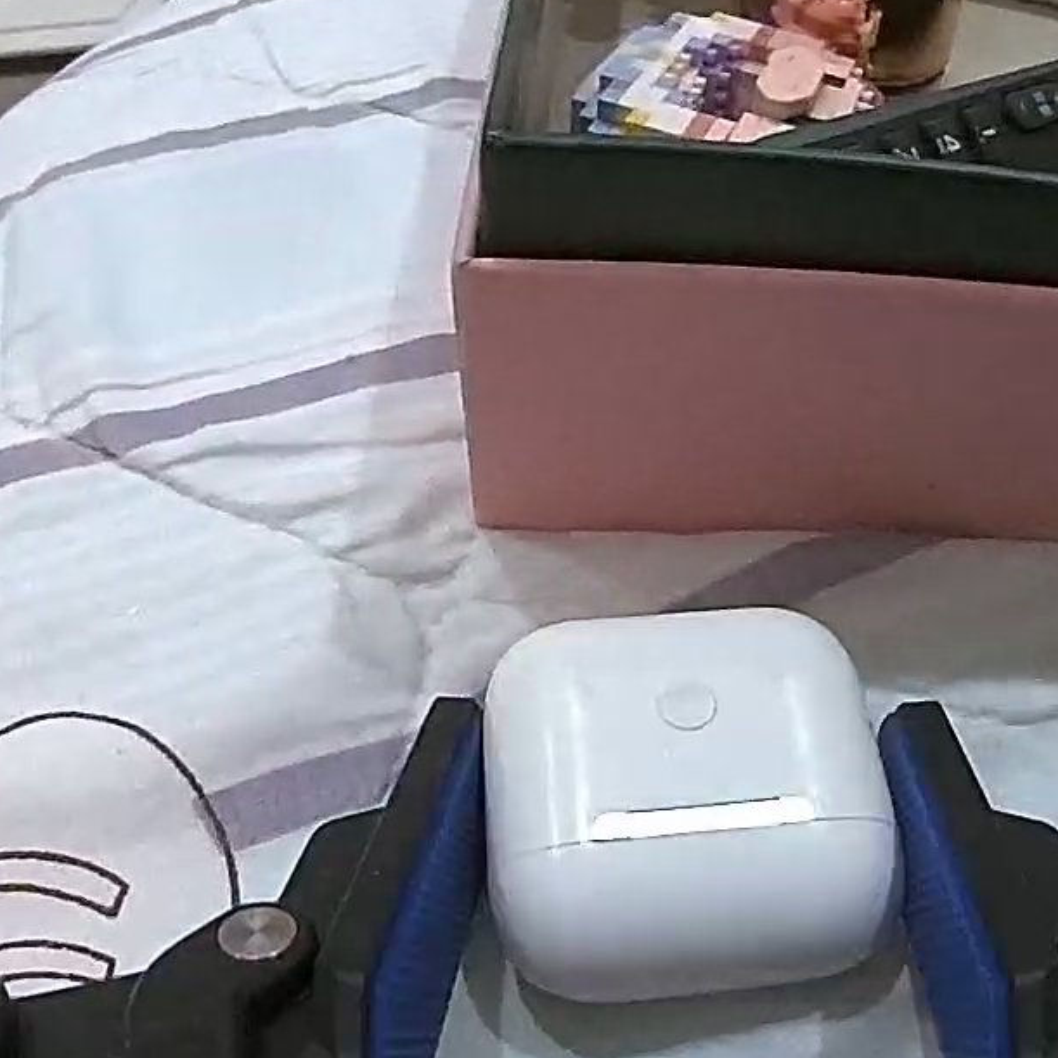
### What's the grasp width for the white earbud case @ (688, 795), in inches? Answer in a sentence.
The white earbud case @ (688, 795) has a width of 1.6 inches.

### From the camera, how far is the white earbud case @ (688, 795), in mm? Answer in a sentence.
In camera coordinates, the white earbud case @ (688, 795) has a depth of 98 millimetres.

